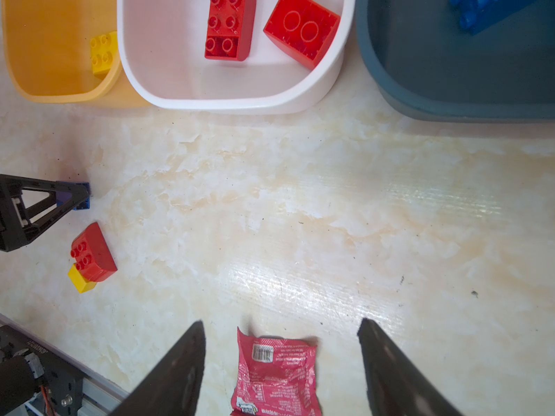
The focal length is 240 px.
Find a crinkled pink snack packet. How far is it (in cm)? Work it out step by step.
Location: (275, 391)
Opposite edges: (238, 372), (315, 374)
Size in pixels = √((315 - 238)² + (374 - 372)²) = 77 px
Physical size ≈ 6.8 cm
Depth = focal length · physical size / size in pixels = 240 · 6.8 / 77 = 21.2 cm
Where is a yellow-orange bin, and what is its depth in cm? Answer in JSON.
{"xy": [52, 31], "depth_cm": 24.9}
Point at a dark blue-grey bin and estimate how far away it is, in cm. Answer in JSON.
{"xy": [510, 73], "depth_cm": 14.6}
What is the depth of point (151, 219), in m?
0.264
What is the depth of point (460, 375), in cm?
16.9
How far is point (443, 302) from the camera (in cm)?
17.0
